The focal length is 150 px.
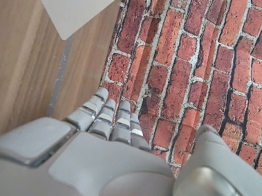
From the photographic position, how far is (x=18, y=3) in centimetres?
13.4

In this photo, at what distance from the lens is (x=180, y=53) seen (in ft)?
1.718

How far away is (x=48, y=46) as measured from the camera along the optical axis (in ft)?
0.618

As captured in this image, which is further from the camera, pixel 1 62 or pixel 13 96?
pixel 13 96

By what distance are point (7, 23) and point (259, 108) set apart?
0.655 meters

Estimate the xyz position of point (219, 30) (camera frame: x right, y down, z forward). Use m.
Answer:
(0.314, -0.219, 0.551)

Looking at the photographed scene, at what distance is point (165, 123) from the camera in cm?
50.9

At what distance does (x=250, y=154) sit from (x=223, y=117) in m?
0.141

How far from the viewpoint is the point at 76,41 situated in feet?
0.852

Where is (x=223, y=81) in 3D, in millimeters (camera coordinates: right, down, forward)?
(315, -50, 518)

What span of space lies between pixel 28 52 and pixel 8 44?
24mm

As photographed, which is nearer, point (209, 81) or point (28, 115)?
point (28, 115)

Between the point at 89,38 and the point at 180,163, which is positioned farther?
the point at 180,163

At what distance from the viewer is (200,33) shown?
0.545m

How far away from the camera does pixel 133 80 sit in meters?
0.521

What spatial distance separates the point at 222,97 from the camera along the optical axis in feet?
1.663

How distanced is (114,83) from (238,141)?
1.444 feet
